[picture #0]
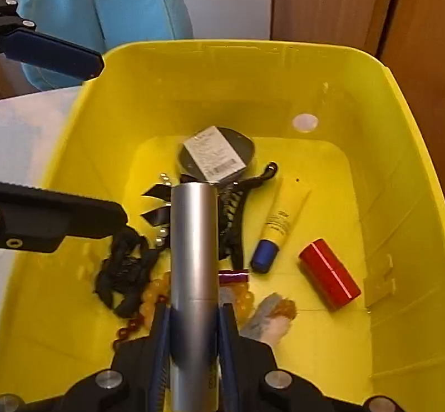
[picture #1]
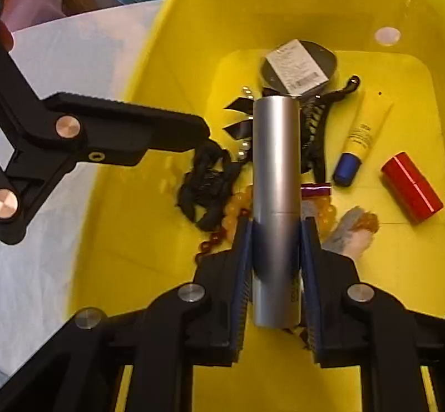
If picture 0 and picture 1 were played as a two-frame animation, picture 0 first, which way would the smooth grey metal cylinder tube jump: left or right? right
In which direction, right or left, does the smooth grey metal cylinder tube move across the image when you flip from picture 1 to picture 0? left
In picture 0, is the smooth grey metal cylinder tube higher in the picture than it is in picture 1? no
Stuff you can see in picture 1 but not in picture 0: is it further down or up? down
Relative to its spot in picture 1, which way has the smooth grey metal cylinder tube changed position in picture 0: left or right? left
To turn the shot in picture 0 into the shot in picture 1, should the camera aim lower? yes
